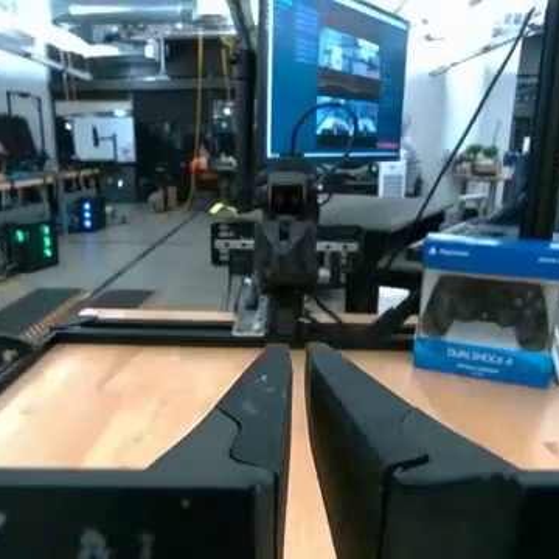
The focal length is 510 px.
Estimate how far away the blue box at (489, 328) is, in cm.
68.0
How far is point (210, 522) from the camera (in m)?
0.036
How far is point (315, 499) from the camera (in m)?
0.443
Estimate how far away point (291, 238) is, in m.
0.581
